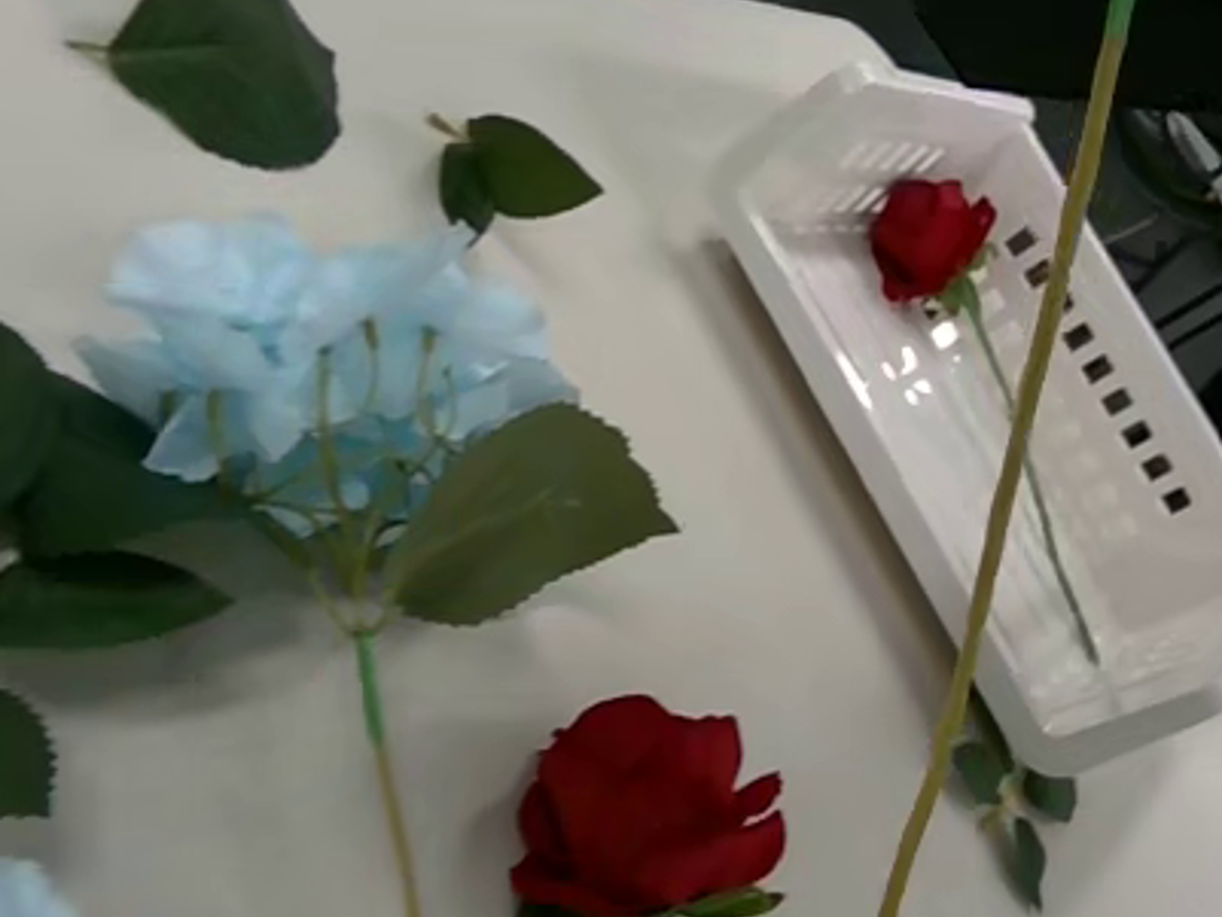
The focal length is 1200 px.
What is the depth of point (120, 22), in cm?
43.1
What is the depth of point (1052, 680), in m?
0.672
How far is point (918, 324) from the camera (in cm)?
78.1
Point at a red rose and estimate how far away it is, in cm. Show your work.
Position in the image: (934, 236)
Edge pixels: (888, 297), (958, 180)
Apparent span = sqrt((958 - 888)^2 + (297 - 180)^2) = 136 px
Real span: about 8.6 cm
Distance = focal length * real span / apparent span = 1200 * 8.6 / 136 = 75.9 cm
